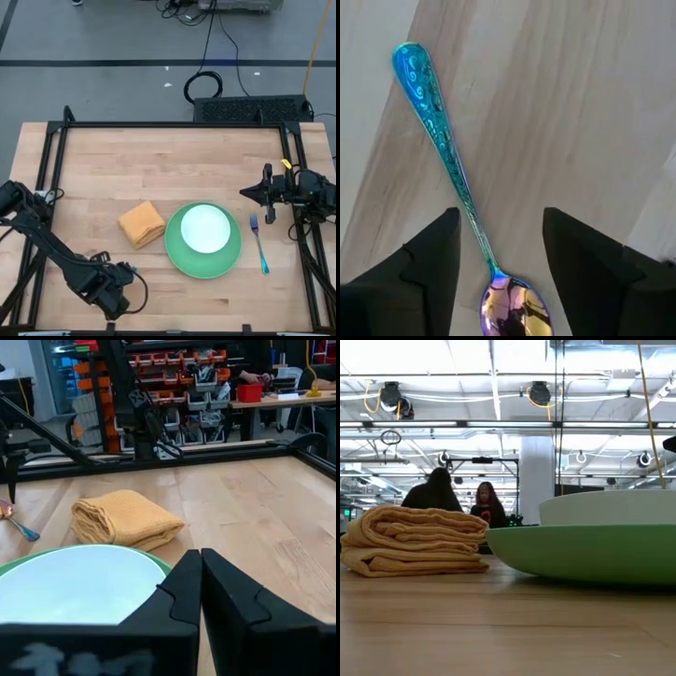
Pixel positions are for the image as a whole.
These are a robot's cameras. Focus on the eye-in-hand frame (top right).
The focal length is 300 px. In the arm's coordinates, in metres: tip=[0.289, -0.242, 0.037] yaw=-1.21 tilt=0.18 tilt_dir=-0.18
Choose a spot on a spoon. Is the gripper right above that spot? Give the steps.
Spoon: pixel (446, 156)
Going straight down, the gripper lands at: (489, 193)
Error right in the image ≈ -0.021 m
Error up in the image ≈ 0.019 m
Image right, in the arm's axes = (cos(yaw), sin(yaw)) = (cos(-1.21), sin(-1.21)) = (0.353, -0.936)
Image up, in the arm's axes = (-sin(yaw), cos(yaw)) = (0.936, 0.353)
Move = error right · image right + error up · image up = -0.021 · (0.353, -0.936) + 0.019 · (0.936, 0.353) = (0.010, 0.026) m
Target = tip + move = (0.289, -0.242) + (0.010, 0.026) = (0.299, -0.216) m
Length of the move = √(0.010² + 0.026²) = 0.028 m
Lined up (within 0.02 m)? 0.028 ≥ 0.02, so no
